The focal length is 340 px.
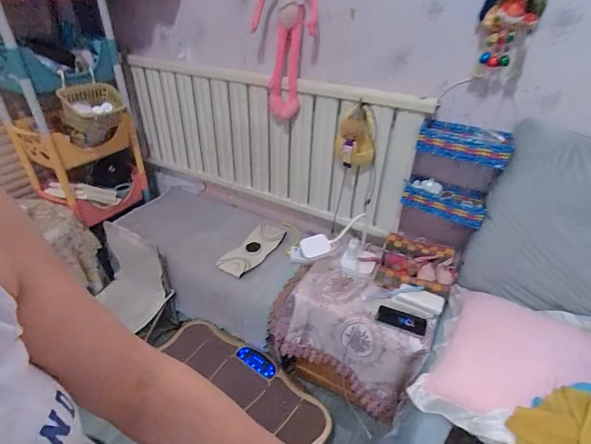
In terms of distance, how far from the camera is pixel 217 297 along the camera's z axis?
4.586 ft

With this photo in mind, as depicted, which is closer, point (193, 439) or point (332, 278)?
point (193, 439)

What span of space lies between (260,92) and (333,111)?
0.830 feet

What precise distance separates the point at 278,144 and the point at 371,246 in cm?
54.2

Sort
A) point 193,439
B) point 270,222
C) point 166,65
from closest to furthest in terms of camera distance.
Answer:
point 193,439, point 166,65, point 270,222

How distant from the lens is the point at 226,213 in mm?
1622

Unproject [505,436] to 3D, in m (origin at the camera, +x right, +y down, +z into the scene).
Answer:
(0.445, 0.454, 0.720)

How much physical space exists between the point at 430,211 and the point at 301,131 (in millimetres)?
523

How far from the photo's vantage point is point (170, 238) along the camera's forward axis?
65.69 inches

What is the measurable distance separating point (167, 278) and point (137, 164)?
20.62 inches

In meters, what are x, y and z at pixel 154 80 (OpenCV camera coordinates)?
(-0.534, -0.533, 1.282)

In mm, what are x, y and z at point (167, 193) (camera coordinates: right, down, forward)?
(-631, -139, 1673)

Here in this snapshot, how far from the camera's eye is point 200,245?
1.668 m

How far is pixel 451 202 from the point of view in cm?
104.6

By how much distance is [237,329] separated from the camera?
1392 millimetres

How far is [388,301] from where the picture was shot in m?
1.106

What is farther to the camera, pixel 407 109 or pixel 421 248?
pixel 421 248

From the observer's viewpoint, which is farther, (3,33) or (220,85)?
(220,85)

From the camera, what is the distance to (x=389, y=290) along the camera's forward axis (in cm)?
111.7

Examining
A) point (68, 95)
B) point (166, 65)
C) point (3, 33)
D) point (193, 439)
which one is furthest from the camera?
point (166, 65)

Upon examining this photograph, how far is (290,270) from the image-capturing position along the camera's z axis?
134.7 centimetres

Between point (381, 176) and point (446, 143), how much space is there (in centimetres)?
23.4

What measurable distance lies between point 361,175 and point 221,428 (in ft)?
3.275
